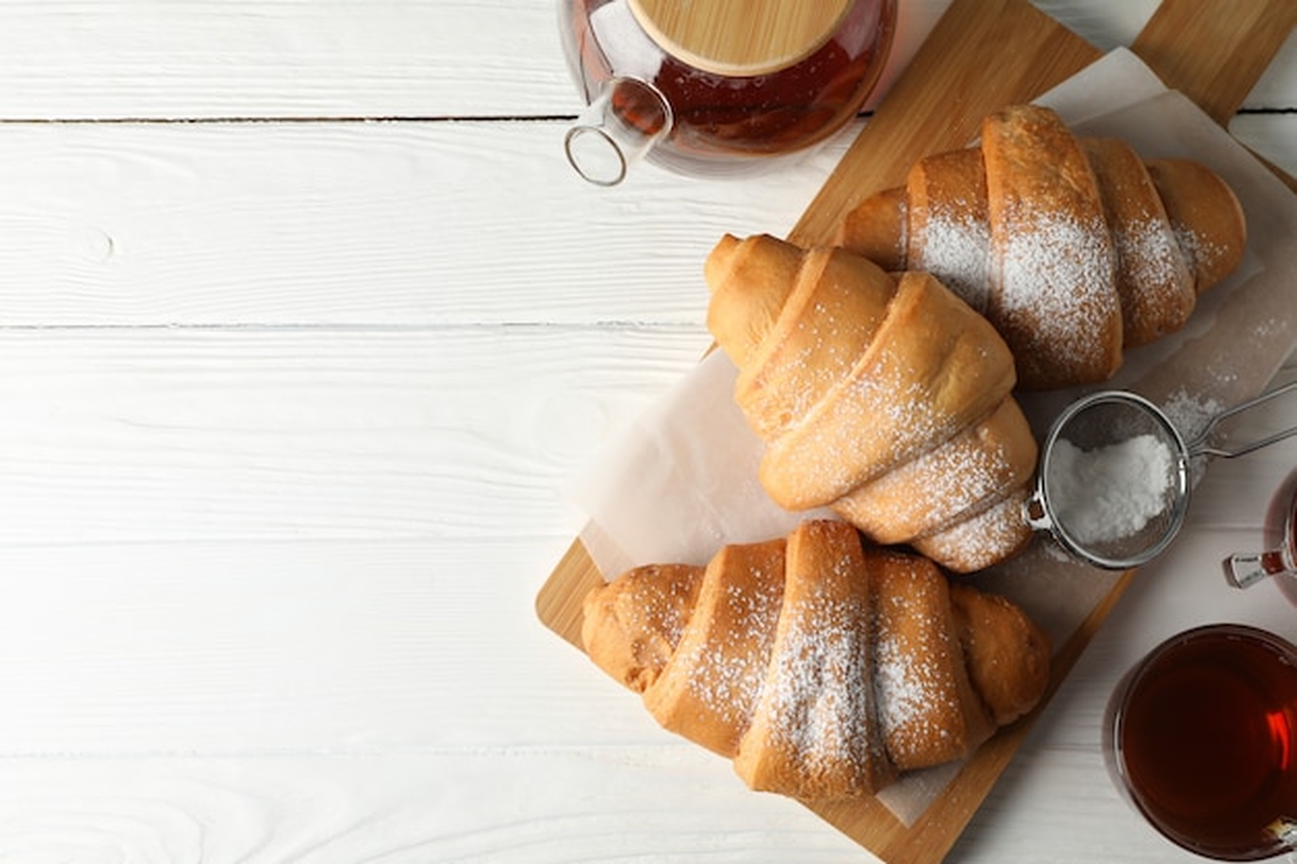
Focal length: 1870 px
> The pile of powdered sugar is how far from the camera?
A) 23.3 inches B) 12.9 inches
A) 23.3 inches
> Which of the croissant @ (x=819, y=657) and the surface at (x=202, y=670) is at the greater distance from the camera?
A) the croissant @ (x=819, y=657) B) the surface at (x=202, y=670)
B) the surface at (x=202, y=670)
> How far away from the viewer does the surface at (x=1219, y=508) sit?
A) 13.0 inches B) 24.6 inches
B) 24.6 inches
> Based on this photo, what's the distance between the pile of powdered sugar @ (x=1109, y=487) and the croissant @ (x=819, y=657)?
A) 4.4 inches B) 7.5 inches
A) 4.4 inches
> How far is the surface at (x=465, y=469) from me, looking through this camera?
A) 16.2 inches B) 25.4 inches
B) 25.4 inches
